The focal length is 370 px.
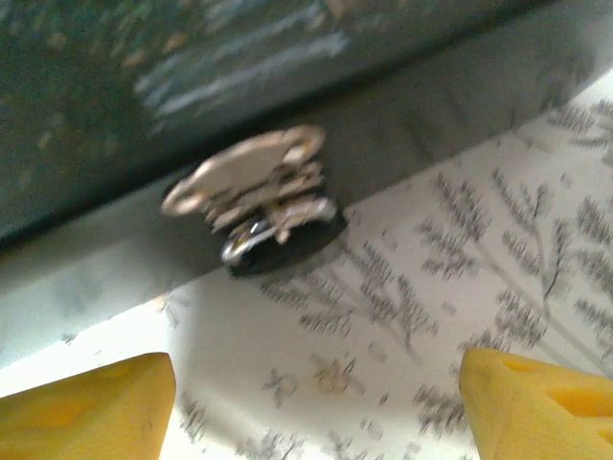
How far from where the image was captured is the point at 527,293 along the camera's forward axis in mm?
121

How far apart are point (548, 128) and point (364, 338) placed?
0.319 ft

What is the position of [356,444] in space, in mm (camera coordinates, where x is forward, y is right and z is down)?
(115, 15, 66)

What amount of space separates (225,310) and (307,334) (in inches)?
1.12

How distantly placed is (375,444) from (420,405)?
0.02 m

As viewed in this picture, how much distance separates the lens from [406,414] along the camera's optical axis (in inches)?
4.57

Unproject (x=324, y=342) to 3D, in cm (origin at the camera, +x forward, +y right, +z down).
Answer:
(12.1, 0.5, 3.6)

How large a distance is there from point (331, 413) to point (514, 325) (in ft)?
0.21

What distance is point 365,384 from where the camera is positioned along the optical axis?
0.387ft

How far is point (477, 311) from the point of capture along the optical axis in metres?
0.12

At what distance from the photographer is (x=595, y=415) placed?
0.07m

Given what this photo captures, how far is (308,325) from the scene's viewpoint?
0.12 m

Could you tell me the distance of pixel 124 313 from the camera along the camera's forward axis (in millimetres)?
125

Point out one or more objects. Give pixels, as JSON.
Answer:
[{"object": "padlock", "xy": [258, 187]}]

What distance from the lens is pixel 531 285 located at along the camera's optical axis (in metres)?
0.12
